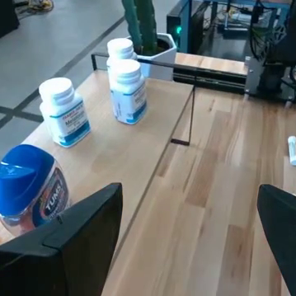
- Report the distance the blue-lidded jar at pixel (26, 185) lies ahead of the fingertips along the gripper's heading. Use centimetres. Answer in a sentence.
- Only counting the approach direction, the blue-lidded jar at pixel (26, 185) is forward of the fingertip plane by 10.4 cm.
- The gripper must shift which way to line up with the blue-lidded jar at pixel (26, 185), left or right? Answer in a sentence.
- The side of the gripper that the blue-lidded jar at pixel (26, 185) is on is the left.
